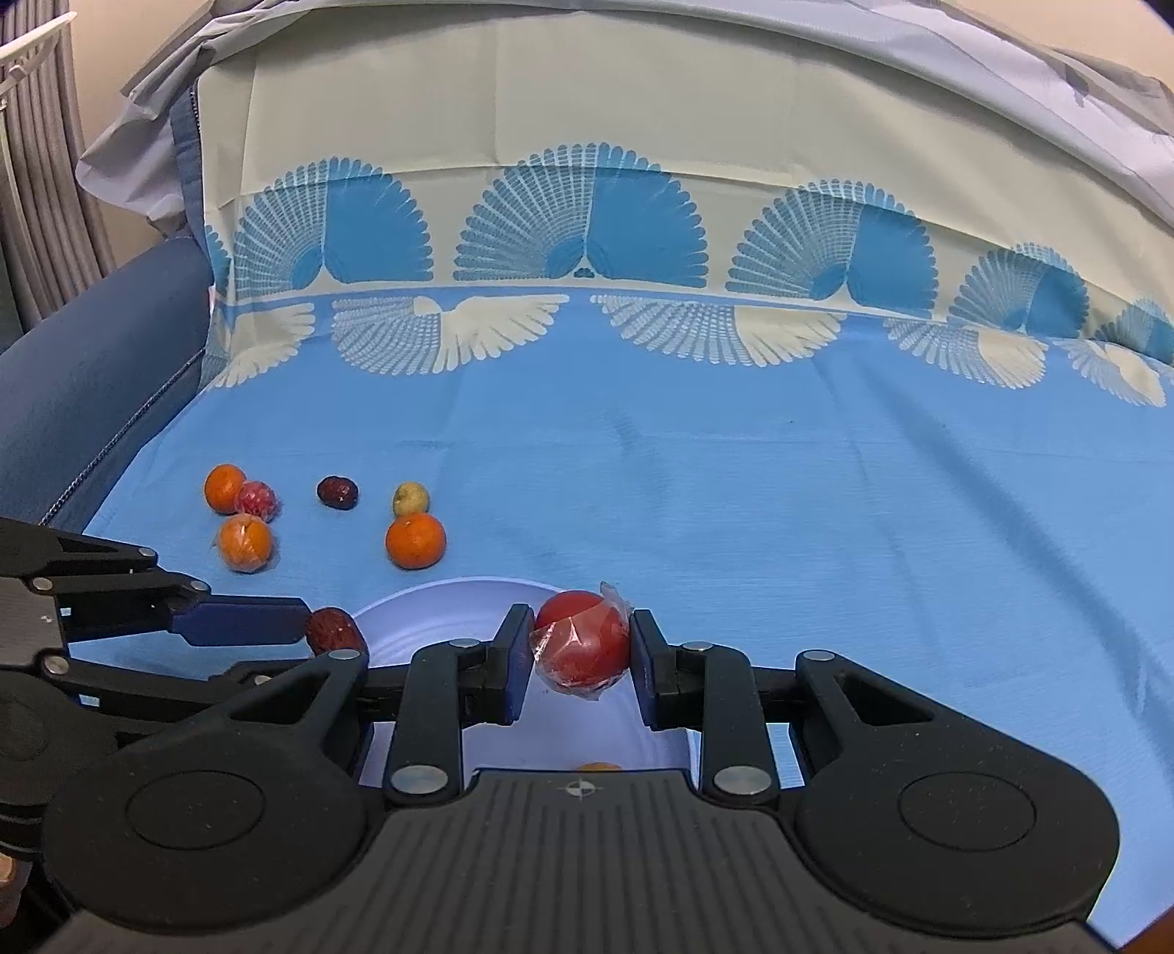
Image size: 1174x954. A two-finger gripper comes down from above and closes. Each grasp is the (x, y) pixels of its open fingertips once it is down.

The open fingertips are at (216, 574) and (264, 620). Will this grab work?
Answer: No

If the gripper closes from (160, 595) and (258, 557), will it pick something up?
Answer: No

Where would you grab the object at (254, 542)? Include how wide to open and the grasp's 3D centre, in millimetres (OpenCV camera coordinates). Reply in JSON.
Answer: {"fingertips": [[201, 575], [306, 534]], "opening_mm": 88, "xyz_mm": [-225, 43, 325]}

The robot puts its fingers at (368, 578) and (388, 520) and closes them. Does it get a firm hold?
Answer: No

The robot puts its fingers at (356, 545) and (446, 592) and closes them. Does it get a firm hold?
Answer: No

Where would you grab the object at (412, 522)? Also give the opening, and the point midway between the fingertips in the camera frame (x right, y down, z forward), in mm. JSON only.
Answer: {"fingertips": [[356, 554], [484, 539]], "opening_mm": 84, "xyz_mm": [-101, 34, 329]}

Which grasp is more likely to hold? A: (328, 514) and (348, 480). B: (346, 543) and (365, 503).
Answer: A

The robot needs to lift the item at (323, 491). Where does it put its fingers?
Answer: [[318, 528], [354, 468]]

